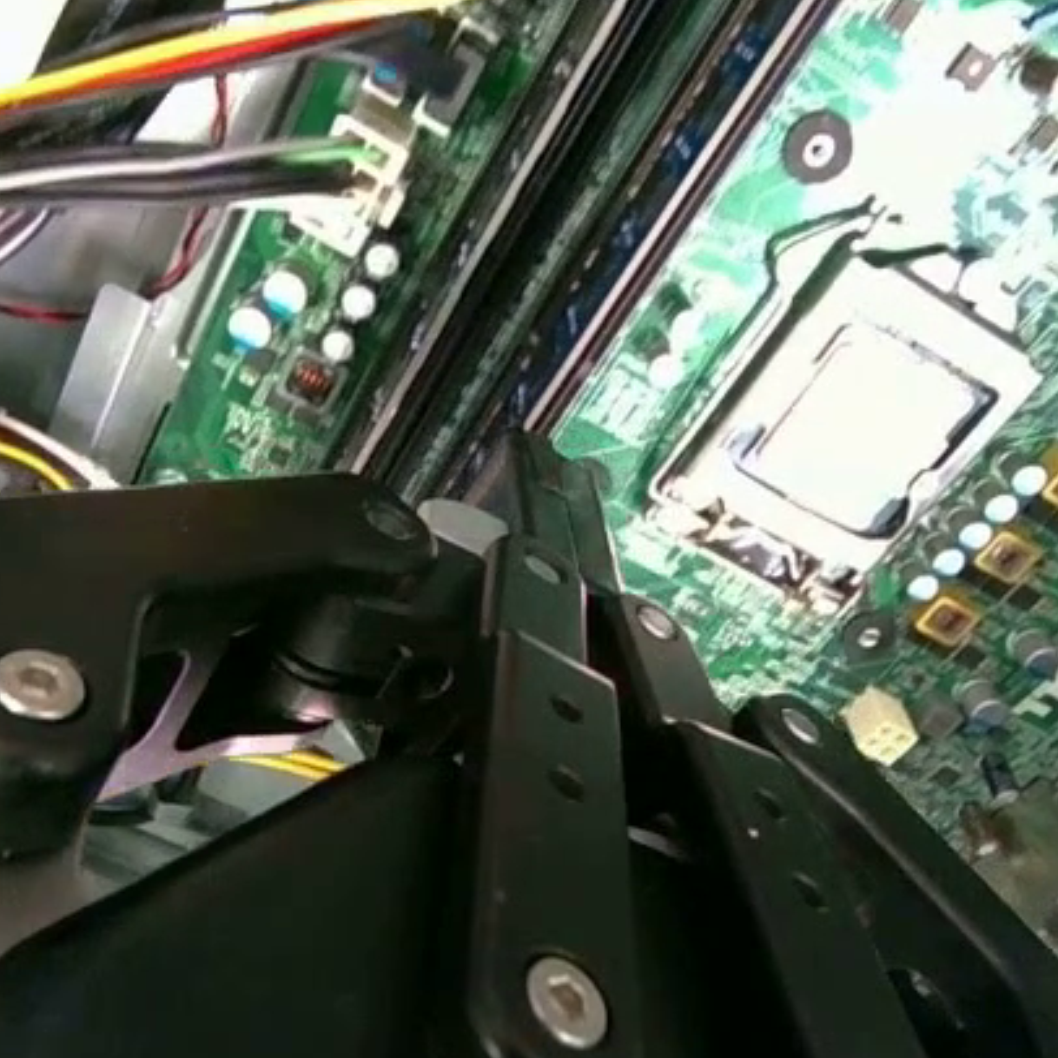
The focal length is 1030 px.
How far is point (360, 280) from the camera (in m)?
0.182
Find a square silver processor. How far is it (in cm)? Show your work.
Position in the image: (871, 389)
Edge pixels: (783, 544), (927, 285)
Size in the image = sqrt((927 - 783)^2 + (544 - 285)^2) = 296 px
True size ≈ 5.6 cm
Depth = focal length * true size / size in the image = 1030 * 5.6 / 296 = 19.5 cm
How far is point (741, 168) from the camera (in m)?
0.177
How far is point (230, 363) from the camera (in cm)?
20.2
